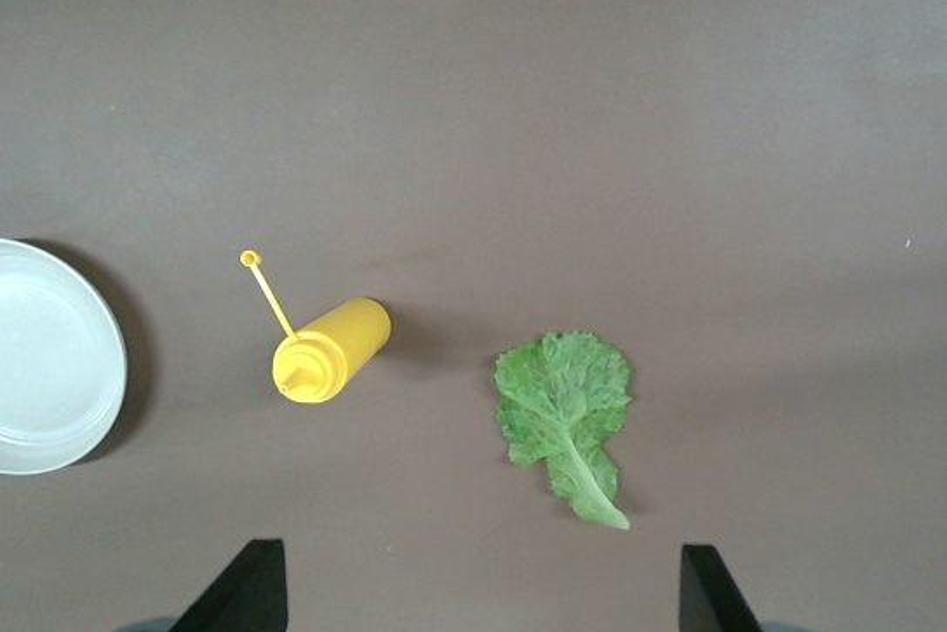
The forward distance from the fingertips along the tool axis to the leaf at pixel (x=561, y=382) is 38.4 cm.
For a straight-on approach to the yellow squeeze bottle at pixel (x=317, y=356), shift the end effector 11.9 cm to the left and 0.5 cm up.
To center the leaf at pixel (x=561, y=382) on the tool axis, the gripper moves 3.7 cm to the right and 4.0 cm down.
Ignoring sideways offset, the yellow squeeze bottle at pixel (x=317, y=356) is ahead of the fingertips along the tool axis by 25.3 cm.
